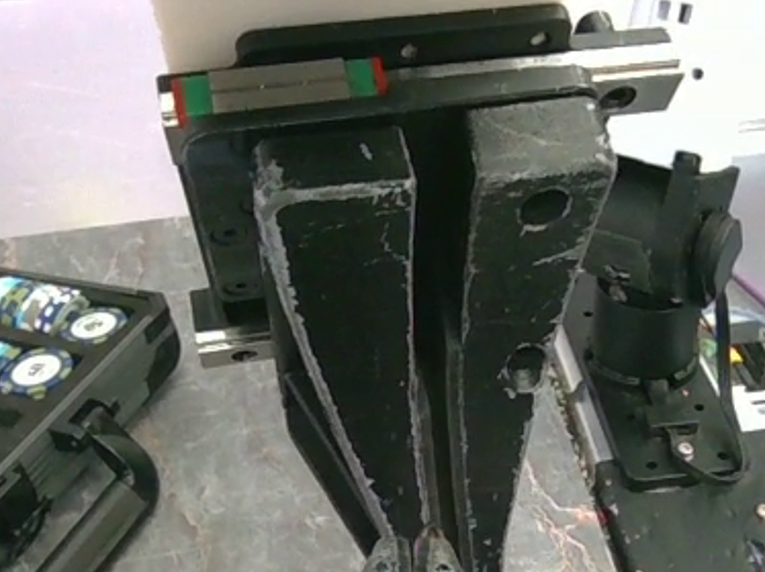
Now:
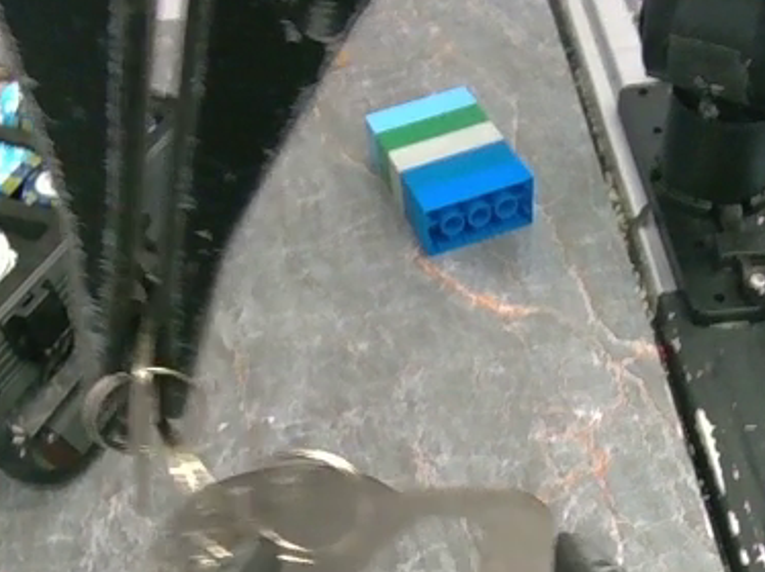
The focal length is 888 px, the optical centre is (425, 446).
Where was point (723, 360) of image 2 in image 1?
[658, 523]
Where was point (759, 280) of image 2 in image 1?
[686, 449]
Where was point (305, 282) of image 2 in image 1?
[265, 460]
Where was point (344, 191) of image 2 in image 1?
hidden
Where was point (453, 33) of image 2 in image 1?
hidden
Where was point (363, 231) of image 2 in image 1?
hidden
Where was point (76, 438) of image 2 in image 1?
out of view
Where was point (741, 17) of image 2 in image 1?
[642, 212]
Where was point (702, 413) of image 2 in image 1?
out of view
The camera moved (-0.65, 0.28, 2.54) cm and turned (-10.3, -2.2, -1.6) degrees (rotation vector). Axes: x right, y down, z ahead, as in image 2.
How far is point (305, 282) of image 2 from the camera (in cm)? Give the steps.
Match in image 1: (265, 460)
Lens distortion: small
Without the rotation = (265, 460) rotated by (10.3, 2.2, 1.6) degrees = (300, 295)
Parallax in y = 295 - 282 = 13 px
Pixels from centre = 295 - 446 = -151 px
Depth = (focal length · move down - pixels from centre · move ahead) / parallax = (888 · 0.28 - (-151) · 2.54) / 13 = (248.64 - (-383.54)) / 13 = 632.18 / 13 = 48.6 cm
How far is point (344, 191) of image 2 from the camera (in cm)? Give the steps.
Match in image 1: hidden, so can't triangulate
Estimated depth ≈ 52.8 cm
